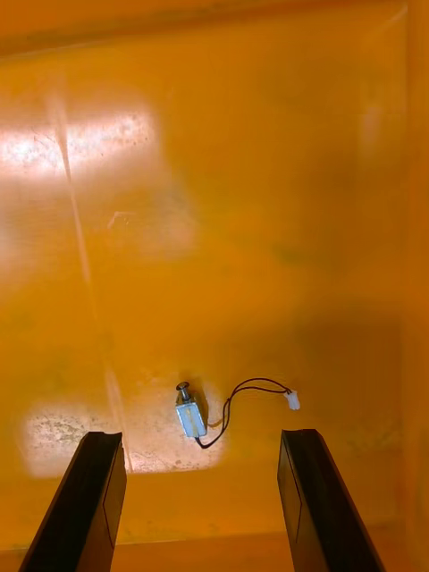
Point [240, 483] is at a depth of 7.8 inches.
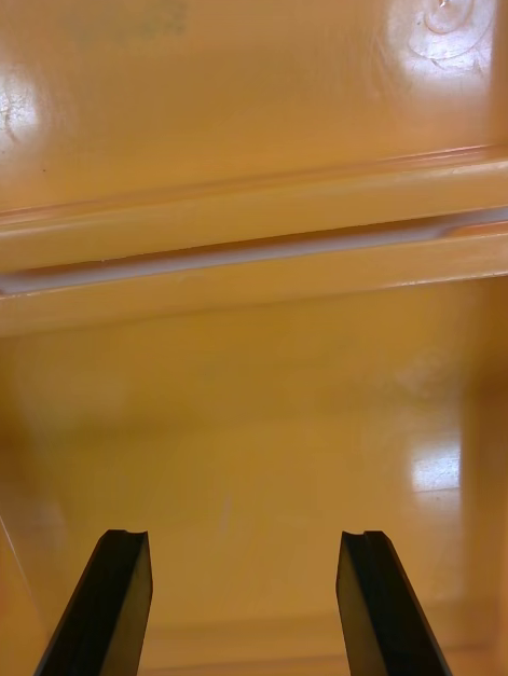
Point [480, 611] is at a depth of 11.0 inches.
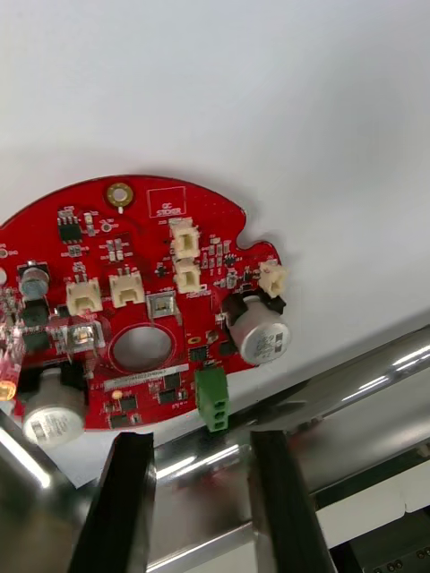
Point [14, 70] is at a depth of 3.3 inches.
